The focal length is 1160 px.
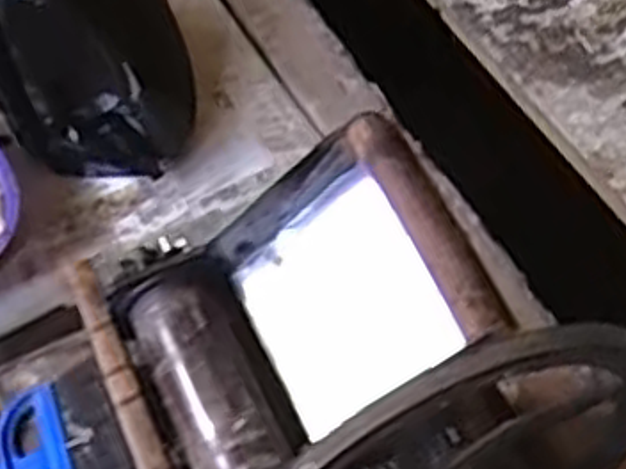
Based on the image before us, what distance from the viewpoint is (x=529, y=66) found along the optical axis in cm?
115.9

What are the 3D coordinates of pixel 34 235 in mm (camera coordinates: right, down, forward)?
(-266, 1, 1110)

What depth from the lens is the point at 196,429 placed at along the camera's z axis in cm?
68.6

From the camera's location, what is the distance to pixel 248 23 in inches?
49.78

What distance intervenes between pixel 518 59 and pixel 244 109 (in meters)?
0.281

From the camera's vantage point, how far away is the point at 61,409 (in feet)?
3.089

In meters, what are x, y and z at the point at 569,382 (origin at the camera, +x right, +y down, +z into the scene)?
(0.143, 0.083, 0.646)

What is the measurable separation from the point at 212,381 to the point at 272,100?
0.549 meters

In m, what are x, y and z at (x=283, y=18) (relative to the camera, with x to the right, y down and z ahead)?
(-0.032, -0.237, 1.273)

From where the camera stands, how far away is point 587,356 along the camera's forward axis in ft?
1.963

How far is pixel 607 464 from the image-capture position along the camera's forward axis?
0.737 metres

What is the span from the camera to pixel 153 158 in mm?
1114

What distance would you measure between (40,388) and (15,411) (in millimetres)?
27

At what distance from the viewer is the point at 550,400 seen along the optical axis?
0.648m

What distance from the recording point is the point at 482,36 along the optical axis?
1.183 metres

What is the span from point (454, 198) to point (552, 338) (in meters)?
0.507
